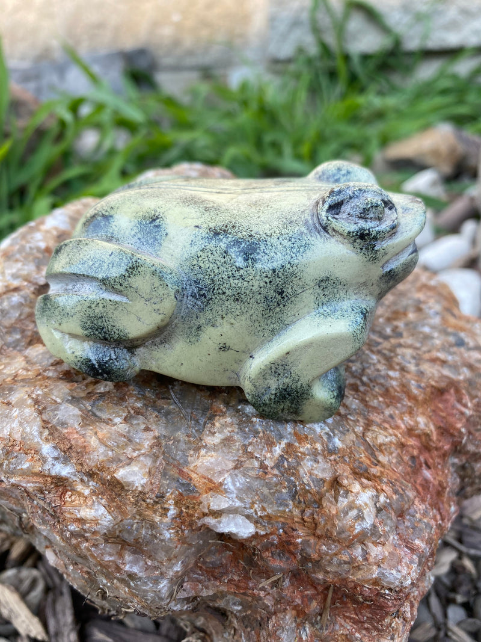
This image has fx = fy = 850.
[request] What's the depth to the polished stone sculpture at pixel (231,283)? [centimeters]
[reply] From where the picture was taken, the polished stone sculpture at pixel (231,283) is about 21.8 centimeters away.
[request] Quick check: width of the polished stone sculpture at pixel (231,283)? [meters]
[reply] The span of the polished stone sculpture at pixel (231,283) from edge to edge is 0.061 meters.
